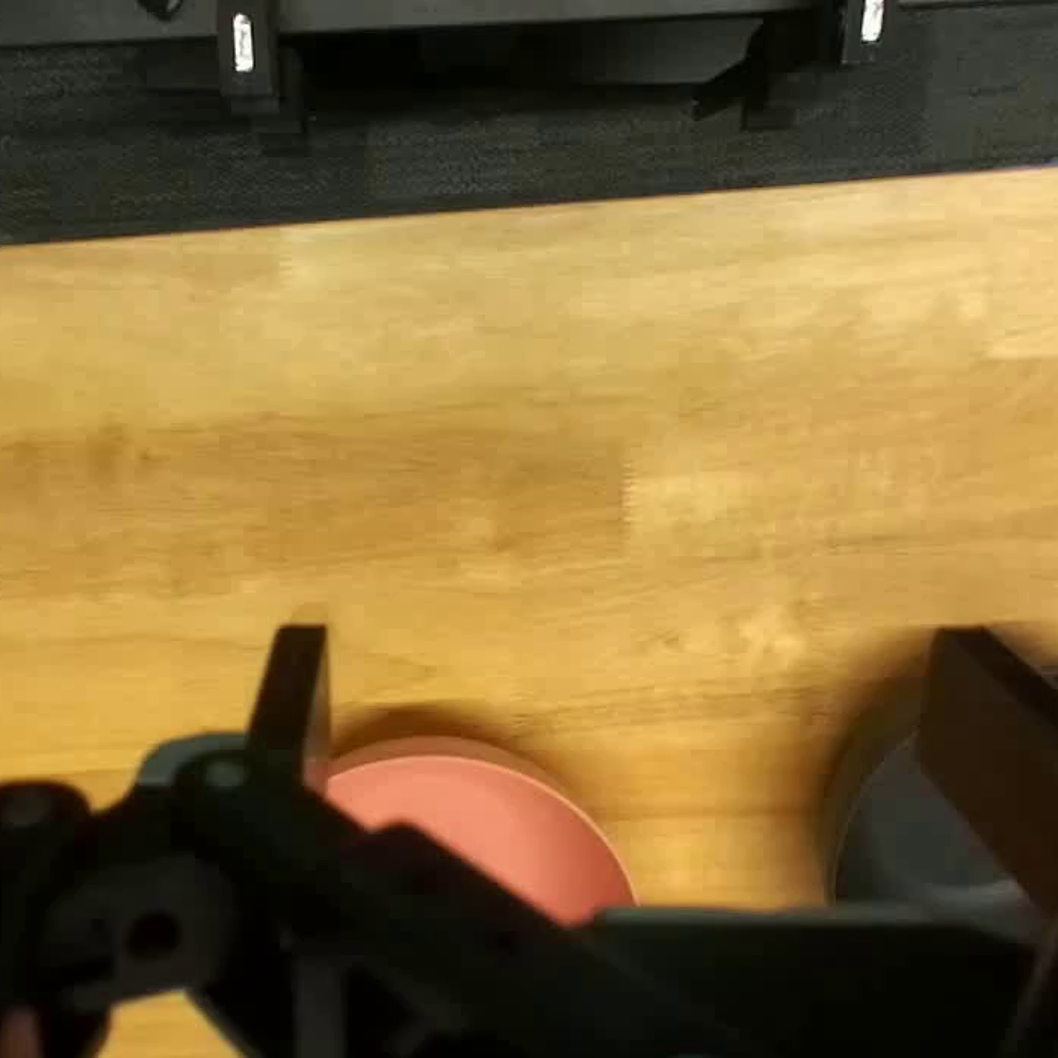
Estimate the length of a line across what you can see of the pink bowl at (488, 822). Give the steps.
Physical size ~ 12.1 cm
Edges: (361, 752), (629, 883)
Size in pixels = sqrt((629 - 361)**2 + (883 - 752)**2) = 298 px
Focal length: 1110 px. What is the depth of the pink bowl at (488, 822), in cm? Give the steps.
Distance from the camera = focal length * physical size / size in pixels = 1110 * 12.1 / 298 = 45.1 cm
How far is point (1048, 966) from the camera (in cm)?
7.8
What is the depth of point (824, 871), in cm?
46.8
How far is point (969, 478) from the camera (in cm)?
45.4
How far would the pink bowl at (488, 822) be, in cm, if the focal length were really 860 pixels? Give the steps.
Distance from the camera = focal length * physical size / size in pixels = 860 * 12.1 / 298 = 34.9 cm
